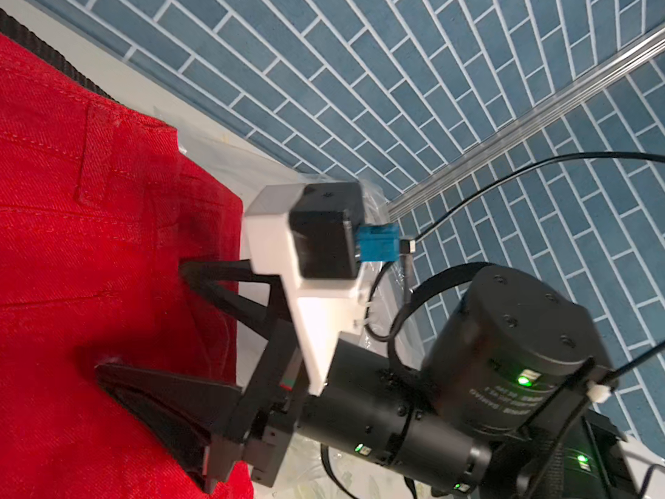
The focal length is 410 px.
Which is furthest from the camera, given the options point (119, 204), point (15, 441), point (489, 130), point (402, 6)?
point (489, 130)

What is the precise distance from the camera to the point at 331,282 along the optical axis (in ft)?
0.511

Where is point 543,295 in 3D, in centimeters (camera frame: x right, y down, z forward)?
(9.7, 2.1, 18.2)

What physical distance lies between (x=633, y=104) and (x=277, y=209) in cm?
91.3

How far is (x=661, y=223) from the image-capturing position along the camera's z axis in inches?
28.08

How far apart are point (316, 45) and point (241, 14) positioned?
117 millimetres

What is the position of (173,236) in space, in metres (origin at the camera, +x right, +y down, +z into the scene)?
(-0.103, -0.006, 0.275)

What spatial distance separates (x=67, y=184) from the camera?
229mm

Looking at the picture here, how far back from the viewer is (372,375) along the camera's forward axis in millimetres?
206

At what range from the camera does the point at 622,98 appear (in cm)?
80.7

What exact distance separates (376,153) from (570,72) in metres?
0.413

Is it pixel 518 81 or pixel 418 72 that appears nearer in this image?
pixel 418 72

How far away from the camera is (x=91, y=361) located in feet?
0.702

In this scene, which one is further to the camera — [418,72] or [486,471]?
[418,72]

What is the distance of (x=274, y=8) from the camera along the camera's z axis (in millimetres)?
597

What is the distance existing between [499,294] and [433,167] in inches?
33.90

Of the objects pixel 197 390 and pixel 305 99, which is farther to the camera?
pixel 305 99

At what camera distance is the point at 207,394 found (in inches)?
7.47

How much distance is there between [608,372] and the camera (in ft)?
0.530

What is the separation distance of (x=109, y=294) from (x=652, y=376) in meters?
0.826

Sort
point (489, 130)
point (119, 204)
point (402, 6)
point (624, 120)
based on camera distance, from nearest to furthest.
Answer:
point (119, 204) < point (402, 6) < point (624, 120) < point (489, 130)

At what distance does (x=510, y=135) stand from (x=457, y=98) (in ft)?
0.592

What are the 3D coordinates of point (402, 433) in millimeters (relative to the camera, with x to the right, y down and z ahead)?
(35, 87, 196)
